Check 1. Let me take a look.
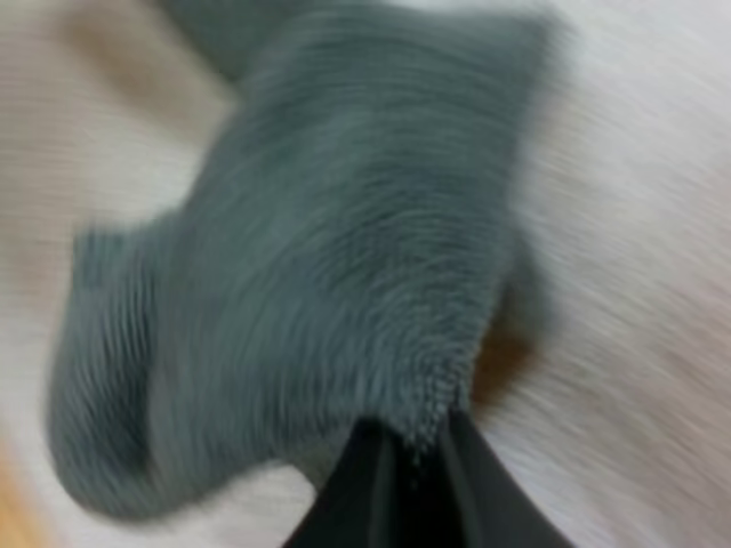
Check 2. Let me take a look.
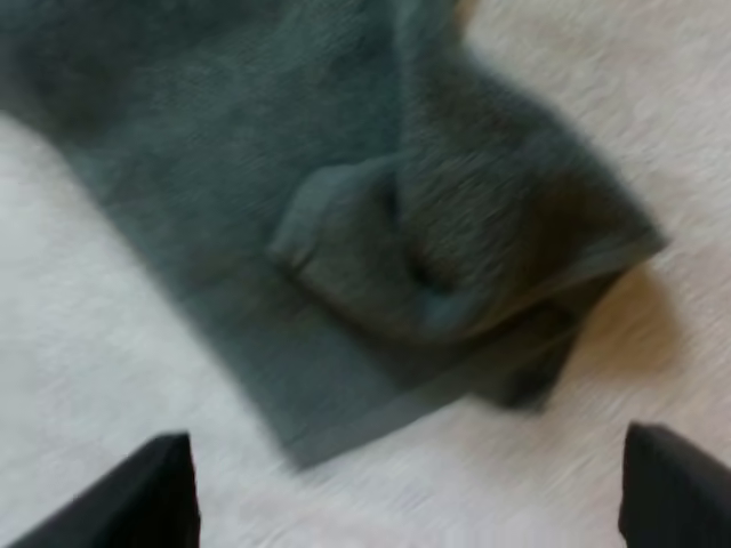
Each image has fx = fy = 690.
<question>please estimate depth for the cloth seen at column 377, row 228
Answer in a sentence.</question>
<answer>The cloth seen at column 377, row 228 is at a depth of 25.0 centimeters.</answer>
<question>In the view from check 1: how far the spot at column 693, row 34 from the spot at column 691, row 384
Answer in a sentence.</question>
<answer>The 3D distance between the spot at column 693, row 34 and the spot at column 691, row 384 comes to 15.5 centimeters.</answer>
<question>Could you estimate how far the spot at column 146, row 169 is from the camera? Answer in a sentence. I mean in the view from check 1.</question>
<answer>In camera coordinates, the spot at column 146, row 169 has a depth of 35.6 centimeters.</answer>
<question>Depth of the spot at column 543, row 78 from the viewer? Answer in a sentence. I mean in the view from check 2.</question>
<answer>The camera sees the spot at column 543, row 78 at a depth of 28.1 centimeters.</answer>
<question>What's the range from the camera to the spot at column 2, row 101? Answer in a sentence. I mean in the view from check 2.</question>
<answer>Seen from the camera, the spot at column 2, row 101 lies at a depth of 25.7 centimeters.</answer>
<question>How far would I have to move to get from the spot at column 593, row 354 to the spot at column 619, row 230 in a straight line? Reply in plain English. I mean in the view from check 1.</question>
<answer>Straight-line distance, the spot at column 593, row 354 to the spot at column 619, row 230: 5.6 centimeters.</answer>
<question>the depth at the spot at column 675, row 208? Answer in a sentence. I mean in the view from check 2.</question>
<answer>Judging by eye, the spot at column 675, row 208 is 29.3 centimeters from the camera.</answer>
